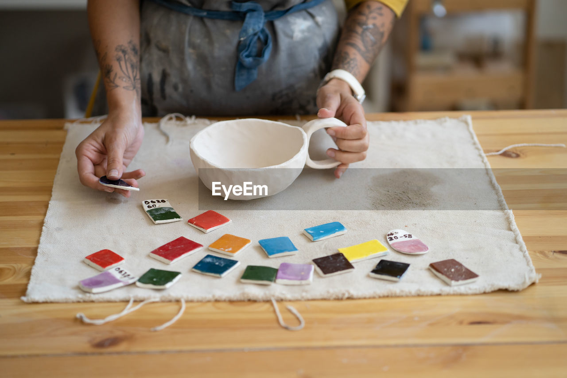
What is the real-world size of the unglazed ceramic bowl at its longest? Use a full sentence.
The span of the unglazed ceramic bowl along its longest direction is 22.2 centimeters.
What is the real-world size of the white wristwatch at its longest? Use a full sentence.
The span of the white wristwatch along its longest direction is 6.8 centimeters.
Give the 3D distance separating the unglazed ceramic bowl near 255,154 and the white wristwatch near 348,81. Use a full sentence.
The actual distance between the unglazed ceramic bowl near 255,154 and the white wristwatch near 348,81 is close to 21.4 centimeters.
